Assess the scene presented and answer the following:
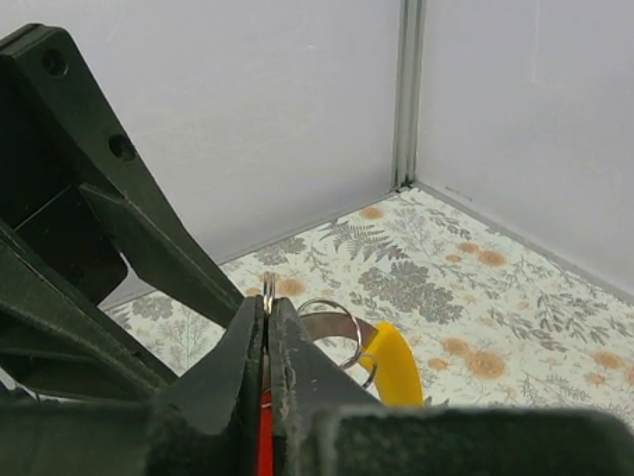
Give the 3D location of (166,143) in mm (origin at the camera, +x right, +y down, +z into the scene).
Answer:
(-217, -137, 775)

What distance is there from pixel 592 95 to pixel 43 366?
29.12 inches

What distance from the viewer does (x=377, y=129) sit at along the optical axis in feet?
3.28

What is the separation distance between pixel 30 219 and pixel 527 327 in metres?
0.66

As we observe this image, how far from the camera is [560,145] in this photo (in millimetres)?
789

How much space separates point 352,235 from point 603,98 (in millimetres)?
393

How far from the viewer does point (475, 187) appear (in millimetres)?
949

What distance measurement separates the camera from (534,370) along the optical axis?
2.138 feet

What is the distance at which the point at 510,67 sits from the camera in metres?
0.81

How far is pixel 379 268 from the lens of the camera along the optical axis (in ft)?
2.69

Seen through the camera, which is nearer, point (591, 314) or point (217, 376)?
point (217, 376)

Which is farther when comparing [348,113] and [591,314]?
[348,113]

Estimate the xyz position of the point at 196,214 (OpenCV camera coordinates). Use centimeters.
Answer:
(-19.2, -3.8, 85.8)

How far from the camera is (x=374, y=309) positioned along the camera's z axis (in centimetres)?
74.8

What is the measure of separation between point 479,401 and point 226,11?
0.59 m

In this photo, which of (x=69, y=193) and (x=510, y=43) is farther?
(x=510, y=43)

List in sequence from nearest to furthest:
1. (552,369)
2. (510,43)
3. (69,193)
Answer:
(69,193), (552,369), (510,43)

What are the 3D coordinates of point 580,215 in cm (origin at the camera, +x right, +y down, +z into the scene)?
(37.1, -3.2, 80.2)

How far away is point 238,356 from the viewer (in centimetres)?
9.9

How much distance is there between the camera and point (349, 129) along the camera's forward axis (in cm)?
96.0

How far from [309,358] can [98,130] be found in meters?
0.11

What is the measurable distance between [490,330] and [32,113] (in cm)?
64.4

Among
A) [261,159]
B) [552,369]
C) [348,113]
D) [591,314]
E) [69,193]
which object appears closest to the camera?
[69,193]
